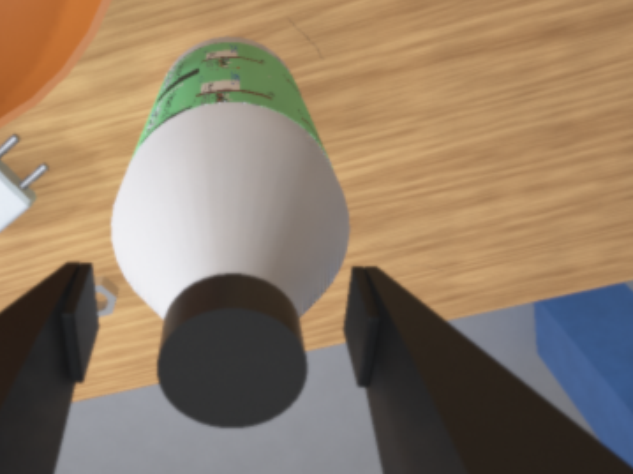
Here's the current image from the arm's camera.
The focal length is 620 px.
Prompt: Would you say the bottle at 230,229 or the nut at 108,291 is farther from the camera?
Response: The nut.

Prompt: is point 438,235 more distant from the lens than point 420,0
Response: Yes.

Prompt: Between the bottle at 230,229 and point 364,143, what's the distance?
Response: About 7.2 in.

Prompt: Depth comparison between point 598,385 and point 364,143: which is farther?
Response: Point 598,385.

